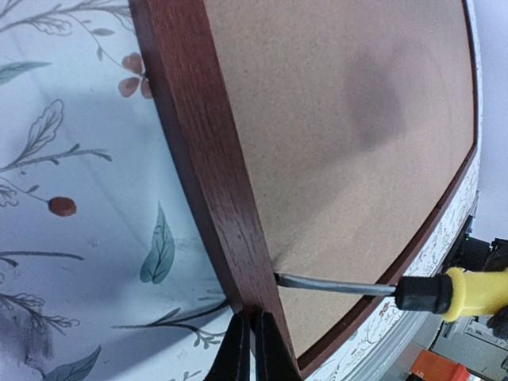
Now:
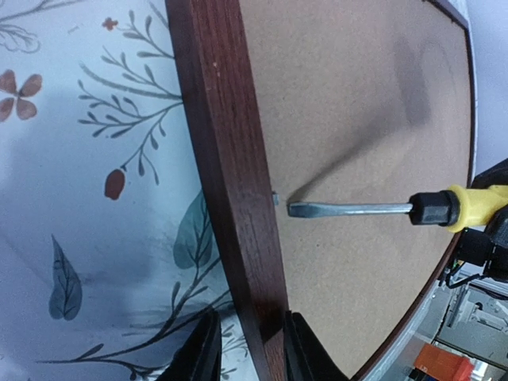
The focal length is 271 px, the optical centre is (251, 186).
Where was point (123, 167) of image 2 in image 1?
hidden
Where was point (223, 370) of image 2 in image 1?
hidden
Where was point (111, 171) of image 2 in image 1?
hidden
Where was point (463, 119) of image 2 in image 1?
[469, 133]
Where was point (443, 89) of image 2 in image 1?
[452, 105]
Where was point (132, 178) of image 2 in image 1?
hidden
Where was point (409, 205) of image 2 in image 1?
moved
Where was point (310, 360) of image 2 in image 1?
on the gripper
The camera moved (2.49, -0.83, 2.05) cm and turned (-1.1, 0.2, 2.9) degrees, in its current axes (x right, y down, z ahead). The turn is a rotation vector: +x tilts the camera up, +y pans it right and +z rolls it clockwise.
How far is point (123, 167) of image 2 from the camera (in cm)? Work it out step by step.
In image 1: hidden, so can't triangulate
Depth by eye ~ 6.7 cm
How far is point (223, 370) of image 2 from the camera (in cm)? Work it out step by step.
In image 1: hidden, so can't triangulate
Depth by eye ~ 10.4 cm
